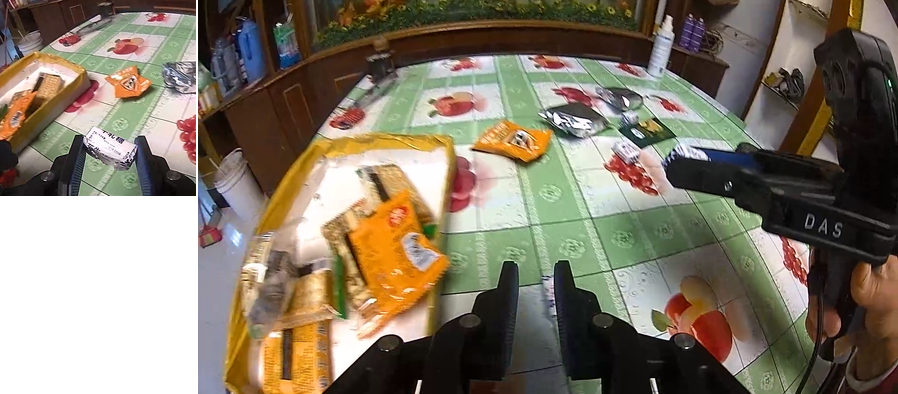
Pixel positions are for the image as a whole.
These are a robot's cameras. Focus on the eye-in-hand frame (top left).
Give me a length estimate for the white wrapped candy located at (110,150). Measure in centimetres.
around 3.4 centimetres
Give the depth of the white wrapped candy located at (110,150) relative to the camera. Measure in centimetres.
around 10.6 centimetres
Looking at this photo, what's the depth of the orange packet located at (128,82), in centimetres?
around 31.2 centimetres
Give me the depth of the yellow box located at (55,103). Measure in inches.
around 11.2 inches
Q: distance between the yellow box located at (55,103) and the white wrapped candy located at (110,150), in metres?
around 0.198 metres
